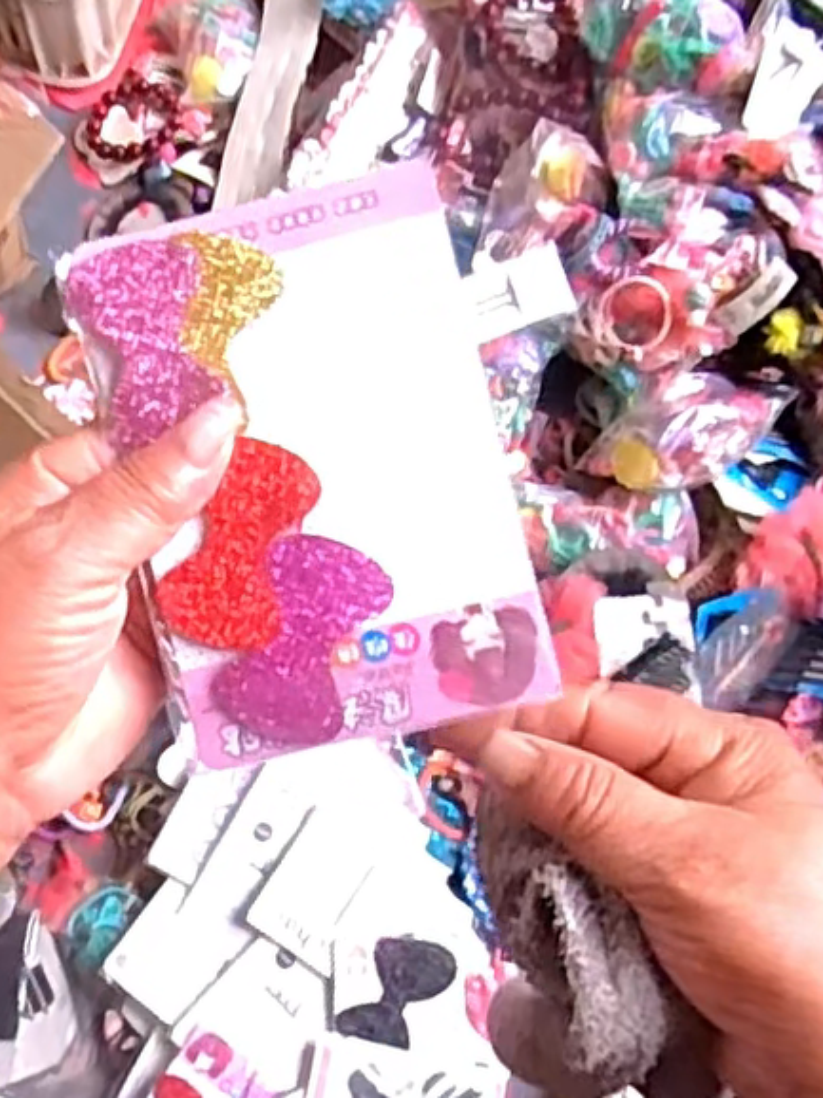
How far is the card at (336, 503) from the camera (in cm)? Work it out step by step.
Opposite edges: (241, 203), (375, 735)
Real size: about 14.0 cm
Apparent size = sqrt((375 - 241)^2 + (735 - 203)^2) = 549 px
Focal length: about 1070 px
Distance = focal length * real size / apparent size = 1070 * 14.0 / 549 = 27.3 cm
